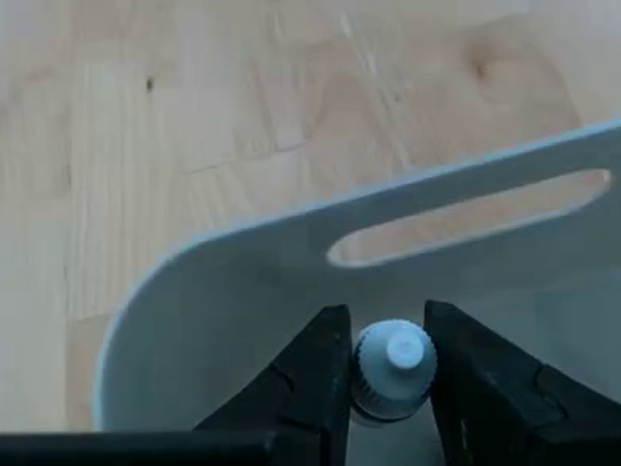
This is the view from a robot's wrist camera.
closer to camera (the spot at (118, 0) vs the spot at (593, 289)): spot at (593, 289)
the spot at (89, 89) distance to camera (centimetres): 21.6
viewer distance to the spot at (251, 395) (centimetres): 6.7
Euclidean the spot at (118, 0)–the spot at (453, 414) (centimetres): 22.6
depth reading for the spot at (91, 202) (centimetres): 19.6
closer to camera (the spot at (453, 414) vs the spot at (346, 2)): spot at (453, 414)
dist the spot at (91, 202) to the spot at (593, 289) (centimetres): 17.3
